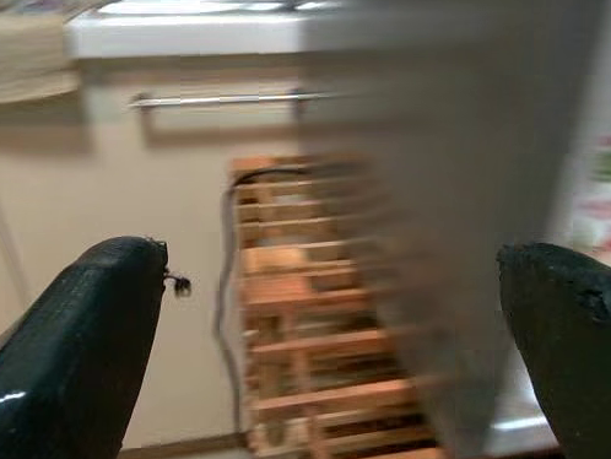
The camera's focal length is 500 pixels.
From where the picture was taken, the point at <176, 48> is about 21.1 inches away.
Along the camera's viewing axis, the point at <230, 178> is 24.7 inches out.
distance from the point at <340, 242> to the point at <594, 262> is roughly 15.2 inches
